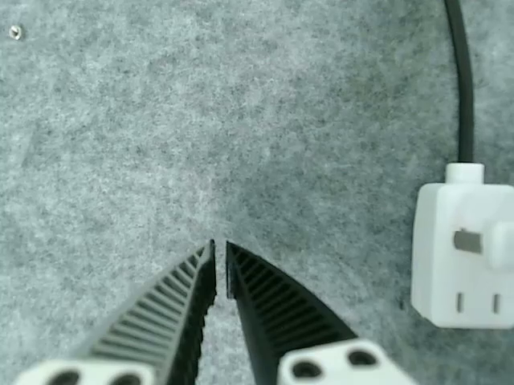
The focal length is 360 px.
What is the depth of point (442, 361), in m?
0.139
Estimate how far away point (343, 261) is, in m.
0.141
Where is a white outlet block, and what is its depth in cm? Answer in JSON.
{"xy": [465, 265], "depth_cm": 11.9}
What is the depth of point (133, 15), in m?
0.142
